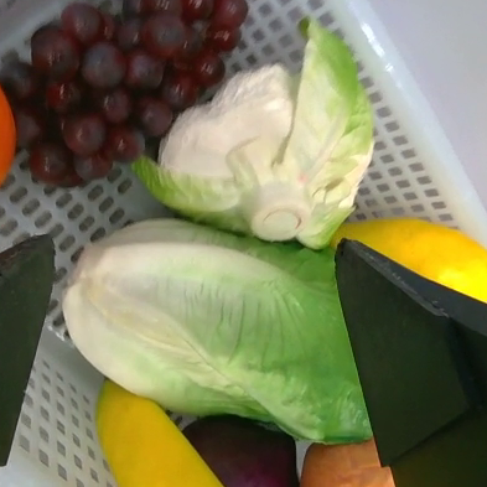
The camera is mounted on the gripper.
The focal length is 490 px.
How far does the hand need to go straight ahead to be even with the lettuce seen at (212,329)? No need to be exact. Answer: roughly 0.01 meters
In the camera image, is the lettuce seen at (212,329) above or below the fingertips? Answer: below
